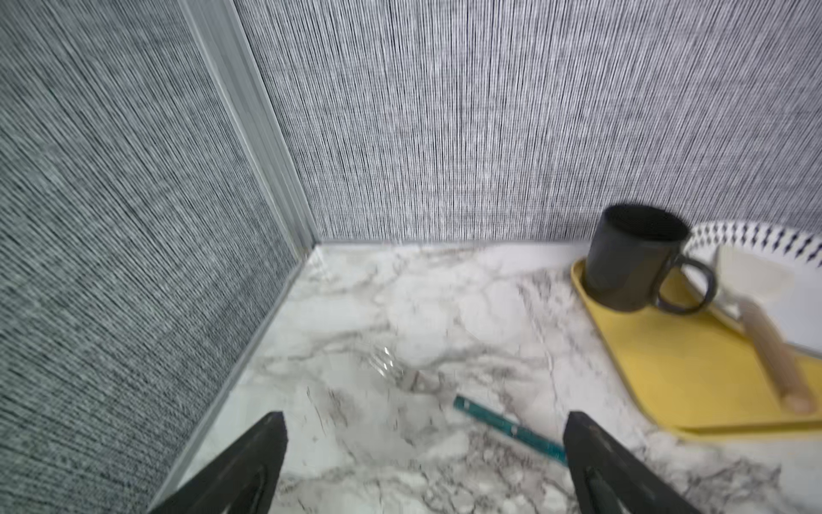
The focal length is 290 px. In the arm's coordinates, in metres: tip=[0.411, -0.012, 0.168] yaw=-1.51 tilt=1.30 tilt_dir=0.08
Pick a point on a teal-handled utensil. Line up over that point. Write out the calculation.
Teal-handled utensil: pixel (502, 424)
Spot straight below the gripper: below the picture
Offset right in the picture: about 0.059 m
Offset up in the picture: about 0.061 m
Picture right, in the arm's axes = (cos(yaw), sin(yaw)) = (cos(-1.51), sin(-1.51)) = (0.061, -0.998)
Picture up, in the arm's axes = (-sin(yaw), cos(yaw)) = (0.998, 0.061)
Move = offset right * picture right + offset up * picture up = 0.059 * (0.061, -0.998) + 0.061 * (0.998, 0.061) = (0.064, -0.055) m
Goal = tip + move = (0.411, -0.012) + (0.064, -0.055) = (0.475, -0.067) m
Distance to move = sqrt(0.064^2 + (-0.055)^2) = 0.084 m
Lined up before the move (within 0.02 m)? 0.084 >= 0.02, so no
